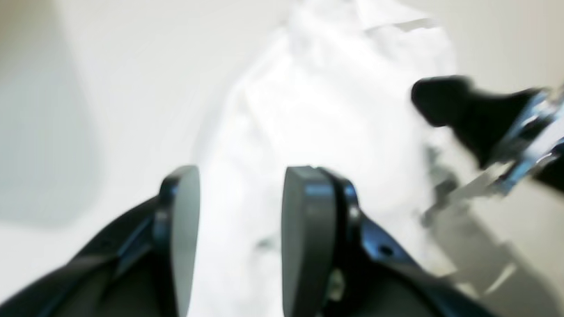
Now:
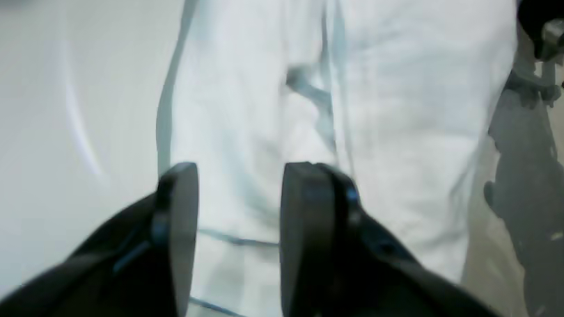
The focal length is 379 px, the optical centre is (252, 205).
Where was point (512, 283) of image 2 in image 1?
out of view
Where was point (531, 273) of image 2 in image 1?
out of view
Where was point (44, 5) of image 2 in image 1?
[98, 209]
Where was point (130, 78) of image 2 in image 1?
hidden
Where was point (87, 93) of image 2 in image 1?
hidden
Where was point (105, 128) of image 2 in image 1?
hidden
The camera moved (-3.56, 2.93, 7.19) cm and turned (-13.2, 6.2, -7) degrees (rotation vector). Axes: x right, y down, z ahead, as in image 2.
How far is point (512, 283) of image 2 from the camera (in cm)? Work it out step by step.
Match in image 1: out of view, so can't triangulate
Depth: about 28.2 cm
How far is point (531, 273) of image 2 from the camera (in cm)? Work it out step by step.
Match in image 1: out of view, so can't triangulate
Depth: about 28.9 cm
